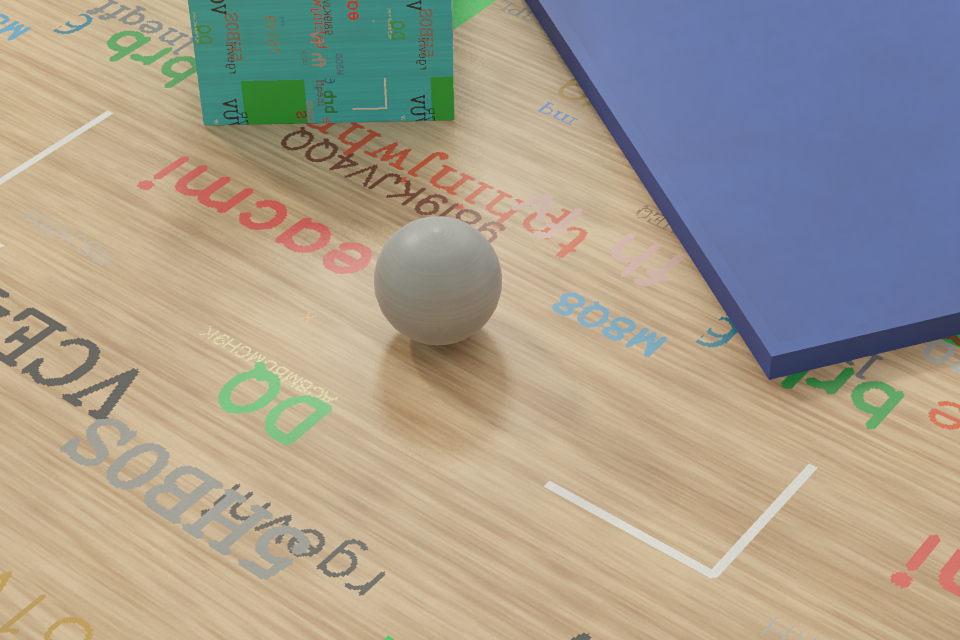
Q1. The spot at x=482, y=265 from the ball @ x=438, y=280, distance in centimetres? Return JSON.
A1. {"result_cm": 1.6}

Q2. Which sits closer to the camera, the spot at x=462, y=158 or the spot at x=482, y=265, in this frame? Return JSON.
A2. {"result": "spot at x=482, y=265"}

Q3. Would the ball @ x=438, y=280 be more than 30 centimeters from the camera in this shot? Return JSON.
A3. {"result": true}

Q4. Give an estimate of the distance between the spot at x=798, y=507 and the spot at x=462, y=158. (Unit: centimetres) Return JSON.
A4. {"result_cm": 20.9}

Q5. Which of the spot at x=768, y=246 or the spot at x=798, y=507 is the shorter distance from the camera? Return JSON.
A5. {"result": "spot at x=798, y=507"}

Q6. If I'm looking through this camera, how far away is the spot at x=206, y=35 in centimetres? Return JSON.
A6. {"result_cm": 72.9}

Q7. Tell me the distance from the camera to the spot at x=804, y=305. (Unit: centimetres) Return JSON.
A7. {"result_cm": 66.8}

